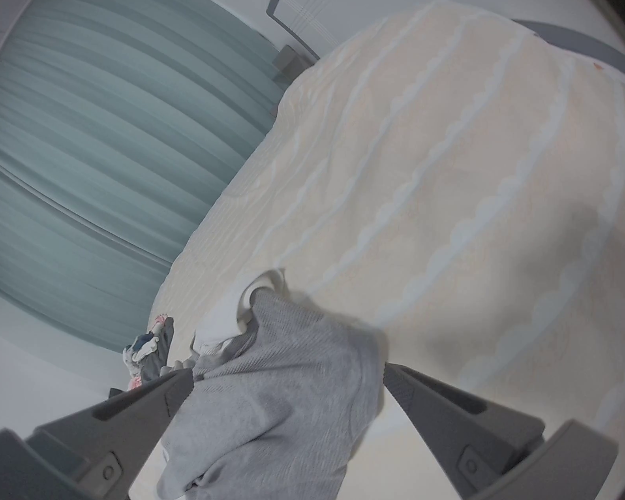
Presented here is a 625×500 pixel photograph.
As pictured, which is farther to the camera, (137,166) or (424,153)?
(137,166)

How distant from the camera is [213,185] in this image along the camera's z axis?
130.1 centimetres

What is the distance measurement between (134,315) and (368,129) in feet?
7.578

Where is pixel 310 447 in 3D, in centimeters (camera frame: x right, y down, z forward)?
(0.4, 16.3, 12.5)

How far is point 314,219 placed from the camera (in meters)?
0.282

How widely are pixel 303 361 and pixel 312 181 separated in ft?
0.843

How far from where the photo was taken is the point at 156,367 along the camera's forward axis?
1.537 ft

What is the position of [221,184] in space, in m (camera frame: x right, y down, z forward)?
(-0.629, -0.471, 1.320)

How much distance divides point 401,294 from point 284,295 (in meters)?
0.148

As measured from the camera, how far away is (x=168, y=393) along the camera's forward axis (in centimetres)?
5.8

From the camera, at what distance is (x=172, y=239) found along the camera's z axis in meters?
1.342

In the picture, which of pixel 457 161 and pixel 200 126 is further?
pixel 200 126

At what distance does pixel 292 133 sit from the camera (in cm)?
43.8

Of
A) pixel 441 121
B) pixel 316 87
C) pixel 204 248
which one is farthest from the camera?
pixel 204 248

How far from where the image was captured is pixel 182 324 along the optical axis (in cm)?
53.0

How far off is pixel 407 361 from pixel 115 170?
1701mm

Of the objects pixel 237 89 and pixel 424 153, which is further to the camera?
pixel 237 89

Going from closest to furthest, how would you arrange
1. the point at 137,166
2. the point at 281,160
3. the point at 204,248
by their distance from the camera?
the point at 281,160
the point at 204,248
the point at 137,166

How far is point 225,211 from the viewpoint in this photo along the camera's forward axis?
0.770m

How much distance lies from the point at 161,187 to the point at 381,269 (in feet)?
4.982

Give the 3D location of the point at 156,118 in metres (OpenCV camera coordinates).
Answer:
(-0.931, -0.853, 0.933)

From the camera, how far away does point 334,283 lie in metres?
0.212

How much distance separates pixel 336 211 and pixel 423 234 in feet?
0.384
